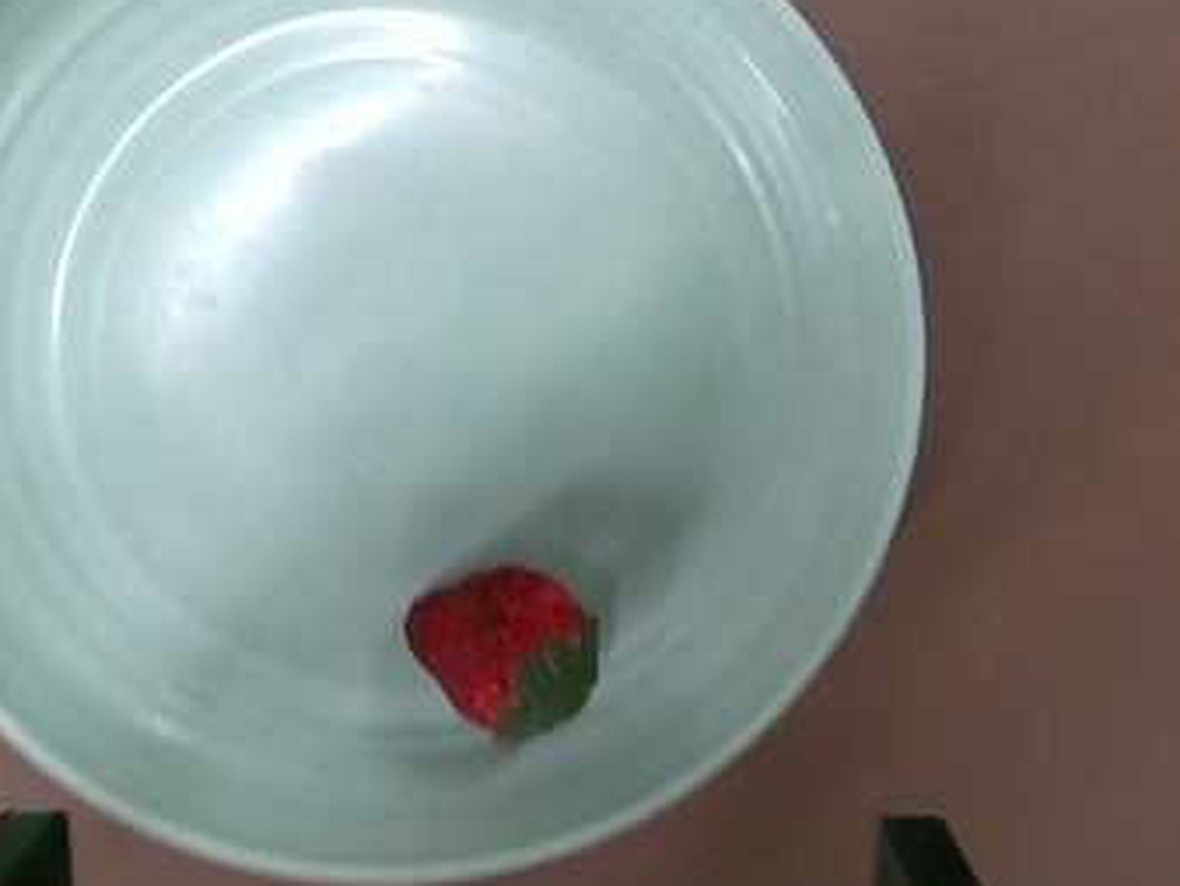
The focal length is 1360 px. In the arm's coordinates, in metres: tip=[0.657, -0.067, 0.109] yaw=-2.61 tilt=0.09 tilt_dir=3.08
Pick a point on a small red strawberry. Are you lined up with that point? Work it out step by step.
Small red strawberry: at (502, 639)
Where the gripper would land: (471, 582)
Offset right in the picture ≈ 0.006 m
Offset up in the picture ≈ -0.008 m
Picture right, in the arm's axes = (cos(yaw), sin(yaw)) = (cos(-2.61), sin(-2.61)) = (-0.862, -0.507)
Picture up, in the arm's axes = (-sin(yaw), cos(yaw)) = (0.507, -0.862)
Move = offset right · picture right + offset up · picture up = 0.006 · (-0.862, -0.507) + (-0.008) · (0.507, -0.862) = (-0.009, 0.004) m
New position = tip + move = (0.657, -0.067) + (-0.009, 0.004) = (0.648, -0.063) m
Length of the move = √((-0.009)² + 0.004²) = 0.010 m
Lined up (within 0.02 m)? 0.010 < 0.02, so yes
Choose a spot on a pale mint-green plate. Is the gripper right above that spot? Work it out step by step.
Pale mint-green plate: at (379, 218)
Where the gripper would land: (471, 582)
Offset right in the picture ≈ -0.016 m
Offset up in the picture ≈ 0.070 m
Picture right, in the arm's axes = (cos(yaw), sin(yaw)) = (cos(-2.61), sin(-2.61)) = (-0.862, -0.507)
Picture up, in the arm's axes = (-sin(yaw), cos(yaw)) = (0.507, -0.862)
Move = offset right · picture right + offset up · picture up = -0.016 · (-0.862, -0.507) + 0.070 · (0.507, -0.862) = (0.049, -0.052) m
New position = tip + move = (0.657, -0.067) + (0.049, -0.052) = (0.706, -0.119) m
Length of the move = √(0.049² + (-0.052)²) = 0.071 m
Lined up (within 0.02 m)? 0.071 ≥ 0.02, so no
